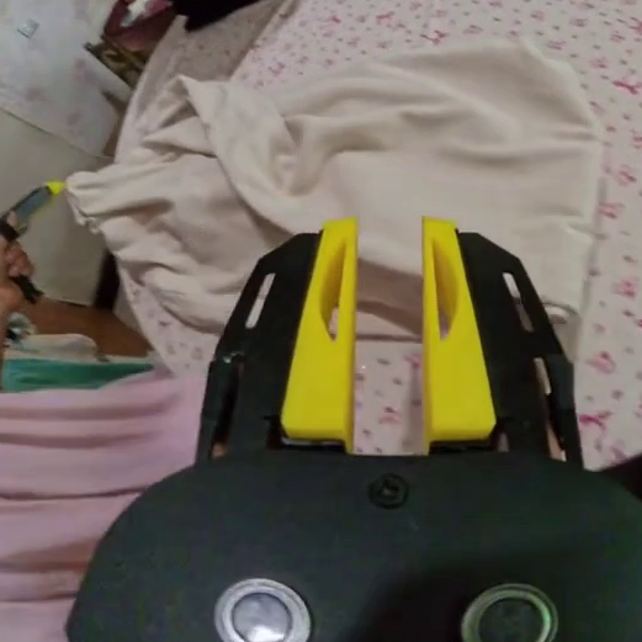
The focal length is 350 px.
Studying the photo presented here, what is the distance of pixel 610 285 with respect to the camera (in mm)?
276

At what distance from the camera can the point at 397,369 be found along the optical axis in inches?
15.86

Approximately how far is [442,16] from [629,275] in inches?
19.09

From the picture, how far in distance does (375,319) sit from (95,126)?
2824 millimetres

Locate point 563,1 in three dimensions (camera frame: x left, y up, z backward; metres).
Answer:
(-0.353, 0.460, -0.276)

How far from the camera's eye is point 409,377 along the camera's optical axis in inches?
15.58

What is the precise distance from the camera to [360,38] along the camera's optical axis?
1.520ft

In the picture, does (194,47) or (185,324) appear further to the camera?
(194,47)

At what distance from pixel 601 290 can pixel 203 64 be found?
969 millimetres

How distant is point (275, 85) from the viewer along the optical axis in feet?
1.83

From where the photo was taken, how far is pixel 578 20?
0.881 feet

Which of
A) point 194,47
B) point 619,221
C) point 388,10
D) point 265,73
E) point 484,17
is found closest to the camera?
point 619,221

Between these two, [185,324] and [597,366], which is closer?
[597,366]

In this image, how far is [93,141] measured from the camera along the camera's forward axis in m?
2.12

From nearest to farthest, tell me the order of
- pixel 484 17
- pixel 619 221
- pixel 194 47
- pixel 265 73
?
pixel 619 221 → pixel 484 17 → pixel 265 73 → pixel 194 47

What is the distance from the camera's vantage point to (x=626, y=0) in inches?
8.63

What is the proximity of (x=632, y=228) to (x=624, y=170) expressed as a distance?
71 millimetres

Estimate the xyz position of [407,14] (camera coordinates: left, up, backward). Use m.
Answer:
(-0.129, 0.512, -0.418)

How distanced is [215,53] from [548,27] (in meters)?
0.78

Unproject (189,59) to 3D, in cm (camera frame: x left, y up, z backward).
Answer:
(40.9, 68.9, -76.1)

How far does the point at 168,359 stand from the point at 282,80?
21.80 inches

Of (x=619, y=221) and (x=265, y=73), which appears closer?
(x=619, y=221)

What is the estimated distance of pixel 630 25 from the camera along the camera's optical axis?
22.6cm
